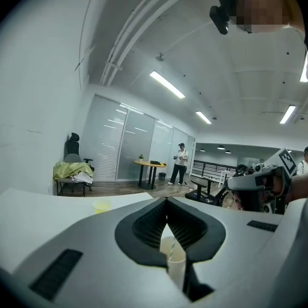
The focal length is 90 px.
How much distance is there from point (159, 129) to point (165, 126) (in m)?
0.33

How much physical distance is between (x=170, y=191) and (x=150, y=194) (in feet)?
2.13

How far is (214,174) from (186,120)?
3452 millimetres

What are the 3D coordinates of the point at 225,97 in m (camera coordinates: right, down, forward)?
(2.535, -2.103, 2.387)

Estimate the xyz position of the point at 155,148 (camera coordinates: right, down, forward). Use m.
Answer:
(0.029, -0.201, 3.175)

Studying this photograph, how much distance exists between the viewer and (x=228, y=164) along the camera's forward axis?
4.49 metres

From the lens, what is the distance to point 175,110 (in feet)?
11.74

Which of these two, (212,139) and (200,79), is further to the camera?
(212,139)

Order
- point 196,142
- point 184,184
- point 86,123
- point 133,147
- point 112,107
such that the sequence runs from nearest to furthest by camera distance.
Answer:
1. point 86,123
2. point 112,107
3. point 133,147
4. point 184,184
5. point 196,142

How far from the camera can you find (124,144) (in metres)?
2.55

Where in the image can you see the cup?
(177, 262)

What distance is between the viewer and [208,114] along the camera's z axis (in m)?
3.57

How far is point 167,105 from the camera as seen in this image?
3.30 metres

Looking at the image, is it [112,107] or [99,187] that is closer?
[99,187]

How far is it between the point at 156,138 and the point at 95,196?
2.45 meters

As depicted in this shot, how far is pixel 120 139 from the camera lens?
2470 mm

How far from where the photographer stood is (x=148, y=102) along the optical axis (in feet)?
9.28

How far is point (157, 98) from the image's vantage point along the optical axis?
3.00 meters
